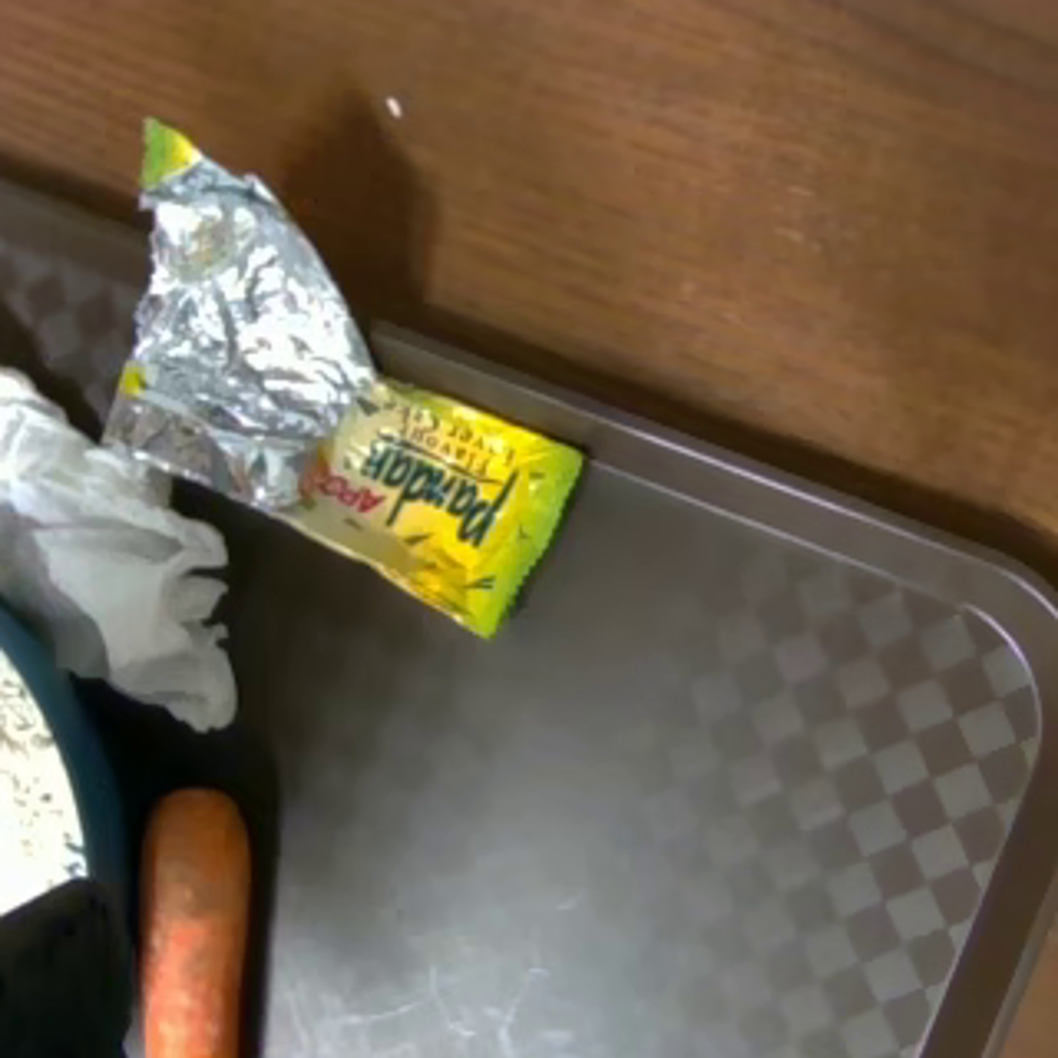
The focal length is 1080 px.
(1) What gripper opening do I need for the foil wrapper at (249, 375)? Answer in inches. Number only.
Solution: 2.4
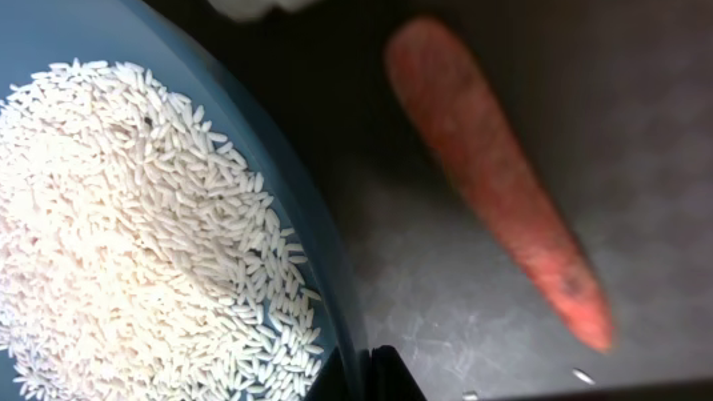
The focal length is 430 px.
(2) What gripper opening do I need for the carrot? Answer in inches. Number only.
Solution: 0.9
